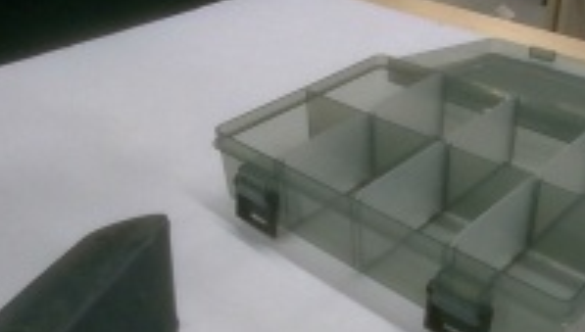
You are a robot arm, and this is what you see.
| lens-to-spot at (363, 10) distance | 59.0 cm |
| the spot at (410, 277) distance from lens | 25.7 cm |
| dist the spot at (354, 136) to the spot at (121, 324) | 25.3 cm |
